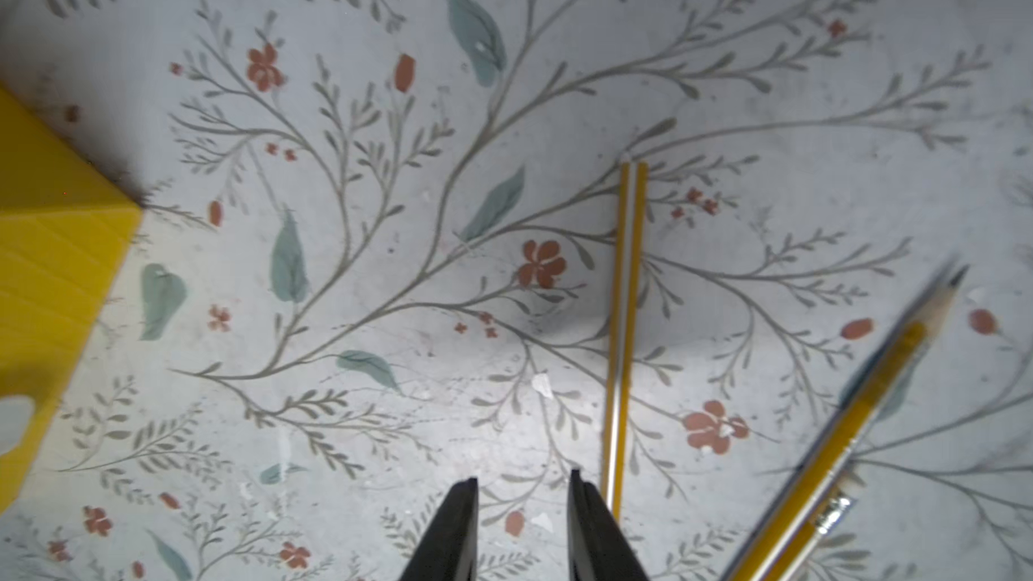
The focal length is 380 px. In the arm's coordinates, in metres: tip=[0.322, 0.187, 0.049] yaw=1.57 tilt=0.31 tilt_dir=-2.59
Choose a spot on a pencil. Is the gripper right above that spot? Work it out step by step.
Pencil: pixel (811, 505)
Spot straight below the gripper: (547, 419)
Error right in the image ≈ 0.083 m
Error up in the image ≈ -0.017 m
Image right, in the arm's axes = (cos(yaw), sin(yaw)) = (cos(1.57), sin(1.57)) = (0.001, 1.000)
Image up, in the arm's axes = (-sin(yaw), cos(yaw)) = (-1.000, 0.001)
Move = error right × image right + error up × image up = 0.083 × (0.001, 1.000) + (-0.017) × (-1.000, 0.001) = (0.017, 0.083) m
New position = tip + move = (0.322, 0.187) + (0.017, 0.083) = (0.339, 0.270) m
Distance to move = √(0.017² + 0.083²) = 0.085 m
Lined up (within 0.02 m)? 0.085 ≥ 0.02, so no
